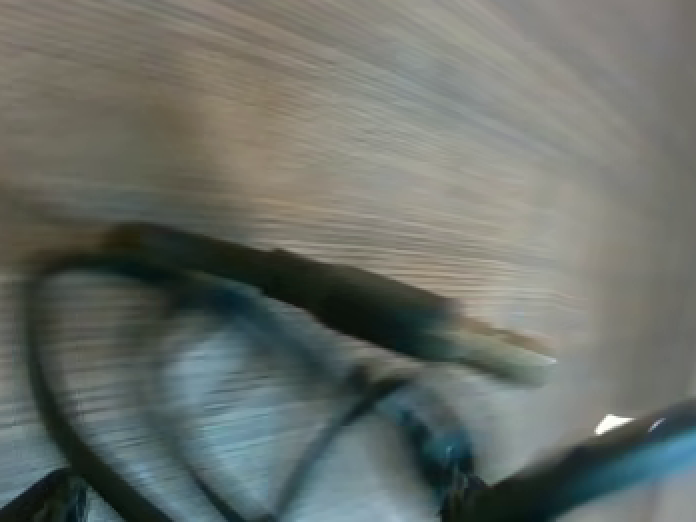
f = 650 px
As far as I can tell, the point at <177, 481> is 188 mm from the camera.
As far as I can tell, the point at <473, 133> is 278 mm from the camera.
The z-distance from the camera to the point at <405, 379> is 281 mm.
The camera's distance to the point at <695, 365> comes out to 780 mm.
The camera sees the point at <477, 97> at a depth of 274 mm.
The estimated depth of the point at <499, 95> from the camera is 289 mm.
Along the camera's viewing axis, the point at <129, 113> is 151 mm out.
